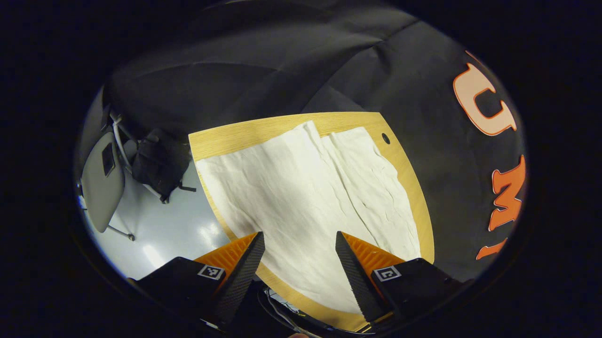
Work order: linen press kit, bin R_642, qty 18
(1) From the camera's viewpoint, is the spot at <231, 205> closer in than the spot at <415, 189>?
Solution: Yes
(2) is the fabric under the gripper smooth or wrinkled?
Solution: It's laid out but wrinkled.
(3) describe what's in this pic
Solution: A gripper with black and orange fingers is over a white cloth on a light wooden board, with a black covering with orange-edged letters around it and a chair off to the left.
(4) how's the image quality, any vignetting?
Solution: Fisheye view with heavy black vignetting, fairly clear in the middle.
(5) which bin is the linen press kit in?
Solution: The linen press kit is in bin R_642.
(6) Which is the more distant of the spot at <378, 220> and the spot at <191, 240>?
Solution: spot at <191, 240>
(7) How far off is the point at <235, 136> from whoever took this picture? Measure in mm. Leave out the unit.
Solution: 257
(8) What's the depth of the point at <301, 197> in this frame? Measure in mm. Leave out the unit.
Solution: 268
